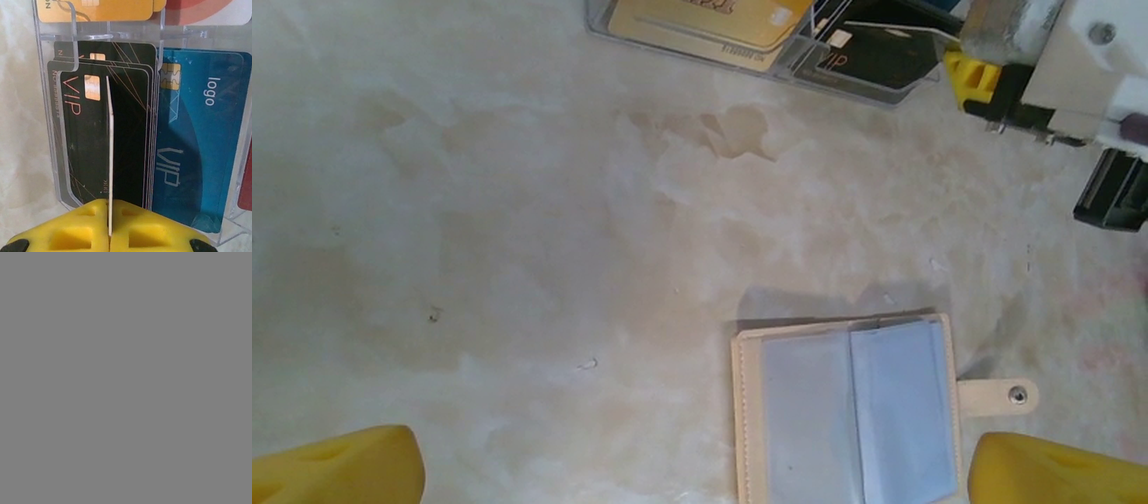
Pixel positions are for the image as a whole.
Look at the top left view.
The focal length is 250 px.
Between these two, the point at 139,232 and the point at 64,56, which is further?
the point at 64,56

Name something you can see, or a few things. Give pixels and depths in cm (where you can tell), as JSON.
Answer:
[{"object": "black VIP cards", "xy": [82, 135], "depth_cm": 12.3}, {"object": "thin white card", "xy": [111, 154]}, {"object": "clear card tray", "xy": [54, 155]}]

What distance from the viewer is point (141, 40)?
98 millimetres

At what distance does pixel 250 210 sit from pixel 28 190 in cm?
12.1

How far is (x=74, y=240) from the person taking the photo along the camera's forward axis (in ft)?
0.237

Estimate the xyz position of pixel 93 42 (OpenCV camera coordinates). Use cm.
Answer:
(-1.4, -3.5, 10.2)

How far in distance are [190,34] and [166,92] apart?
2.5 cm

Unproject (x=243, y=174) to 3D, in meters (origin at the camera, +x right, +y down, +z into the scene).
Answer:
(0.058, 0.024, 0.129)

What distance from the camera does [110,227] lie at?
6.9 centimetres

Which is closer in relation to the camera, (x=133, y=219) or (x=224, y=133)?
(x=133, y=219)

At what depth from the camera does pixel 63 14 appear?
102mm

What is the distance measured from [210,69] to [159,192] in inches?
2.59

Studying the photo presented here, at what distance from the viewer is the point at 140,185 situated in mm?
120

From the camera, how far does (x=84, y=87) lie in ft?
0.366

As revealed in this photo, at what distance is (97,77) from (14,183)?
0.076 m

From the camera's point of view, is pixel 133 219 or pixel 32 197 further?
pixel 32 197

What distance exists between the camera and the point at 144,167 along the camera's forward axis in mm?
116

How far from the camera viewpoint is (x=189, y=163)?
0.117 m
